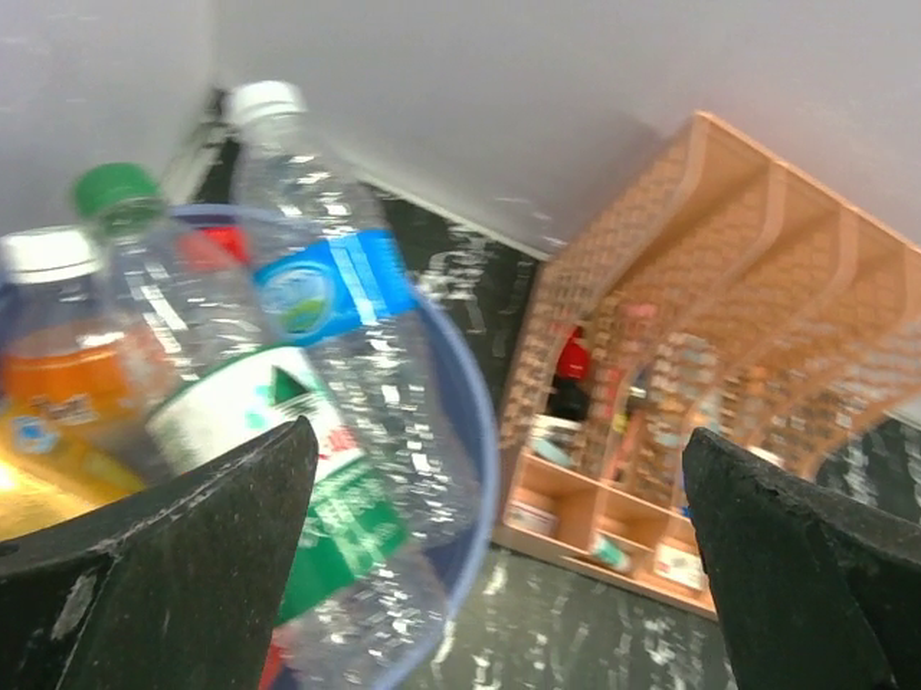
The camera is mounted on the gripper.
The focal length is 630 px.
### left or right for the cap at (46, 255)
Left

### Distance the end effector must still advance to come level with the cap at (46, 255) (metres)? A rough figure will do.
Approx. 0.09 metres

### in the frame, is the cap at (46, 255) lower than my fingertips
No

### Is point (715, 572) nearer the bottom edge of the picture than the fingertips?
Yes

